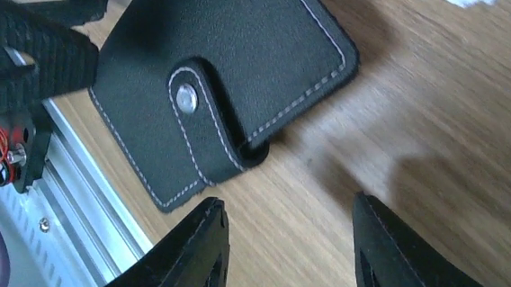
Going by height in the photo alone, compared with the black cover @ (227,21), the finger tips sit lower.
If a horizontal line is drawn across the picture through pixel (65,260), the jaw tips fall above it.
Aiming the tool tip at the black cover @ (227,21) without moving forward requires 0.8 inches to the left and 1.8 inches up.
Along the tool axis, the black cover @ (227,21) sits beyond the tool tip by 1.3 inches.
